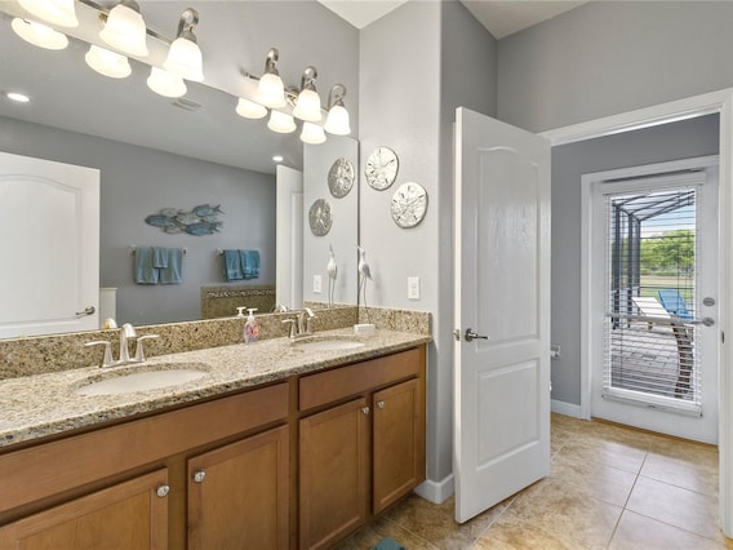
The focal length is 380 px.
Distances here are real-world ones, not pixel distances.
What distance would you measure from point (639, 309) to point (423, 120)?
2428mm

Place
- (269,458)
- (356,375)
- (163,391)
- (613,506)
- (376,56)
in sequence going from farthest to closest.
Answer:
(376,56)
(613,506)
(356,375)
(269,458)
(163,391)

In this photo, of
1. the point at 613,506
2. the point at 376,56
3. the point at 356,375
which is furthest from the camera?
the point at 376,56

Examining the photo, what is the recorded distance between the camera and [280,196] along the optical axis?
7.21 feet

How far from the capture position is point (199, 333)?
179 cm

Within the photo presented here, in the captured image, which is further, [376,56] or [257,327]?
[376,56]

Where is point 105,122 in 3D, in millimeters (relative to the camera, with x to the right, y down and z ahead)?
(-1052, -616, 1569)

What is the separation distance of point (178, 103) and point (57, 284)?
3.04 ft

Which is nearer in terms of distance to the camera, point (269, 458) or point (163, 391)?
point (163, 391)

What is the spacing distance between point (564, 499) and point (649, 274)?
6.41 feet

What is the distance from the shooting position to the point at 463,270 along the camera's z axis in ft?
6.36

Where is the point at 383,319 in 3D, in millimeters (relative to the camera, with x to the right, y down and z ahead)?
(110, 277, 2385)

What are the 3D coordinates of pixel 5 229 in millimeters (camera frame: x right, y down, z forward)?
(-1237, -157, 1342)

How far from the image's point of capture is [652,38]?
206 cm

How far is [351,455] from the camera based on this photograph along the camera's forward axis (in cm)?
173

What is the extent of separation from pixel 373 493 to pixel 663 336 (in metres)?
2.66

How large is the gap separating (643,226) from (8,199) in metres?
3.90

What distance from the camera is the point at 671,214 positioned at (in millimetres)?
2947

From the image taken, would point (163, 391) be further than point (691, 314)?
No

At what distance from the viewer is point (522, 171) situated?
2.22 meters

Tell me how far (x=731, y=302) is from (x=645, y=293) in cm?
139

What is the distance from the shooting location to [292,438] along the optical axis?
1500 mm

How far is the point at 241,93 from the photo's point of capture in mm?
1972
